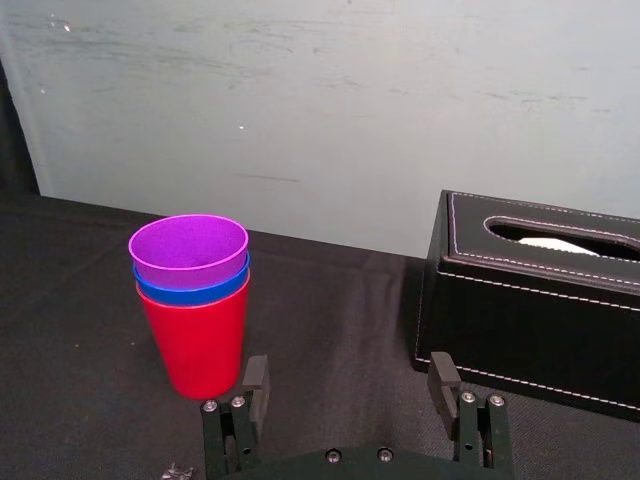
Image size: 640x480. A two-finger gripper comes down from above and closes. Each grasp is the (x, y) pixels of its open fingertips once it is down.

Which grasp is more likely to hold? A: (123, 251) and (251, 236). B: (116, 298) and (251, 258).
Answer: B

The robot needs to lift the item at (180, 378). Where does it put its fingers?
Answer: [[116, 291], [265, 273]]

